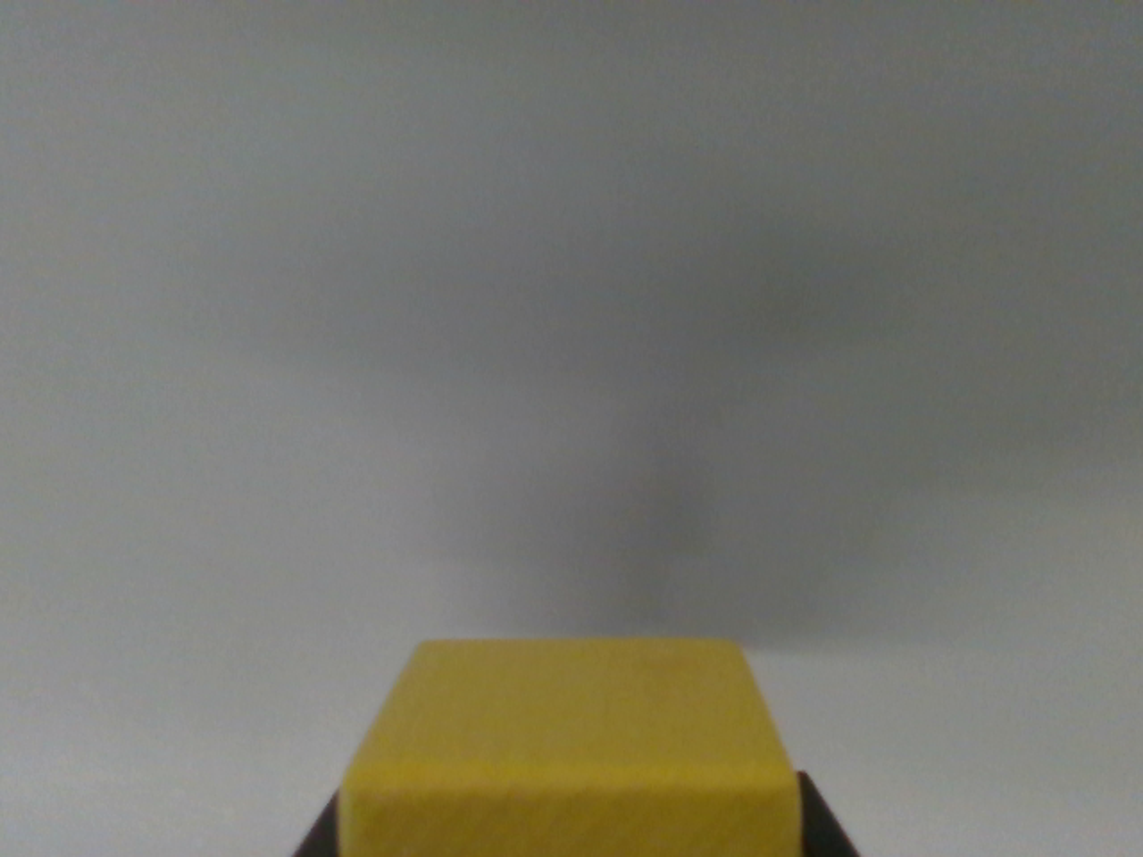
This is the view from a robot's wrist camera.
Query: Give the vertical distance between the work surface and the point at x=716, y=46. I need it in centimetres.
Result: 0.0 cm
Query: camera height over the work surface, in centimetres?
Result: 19.5 cm
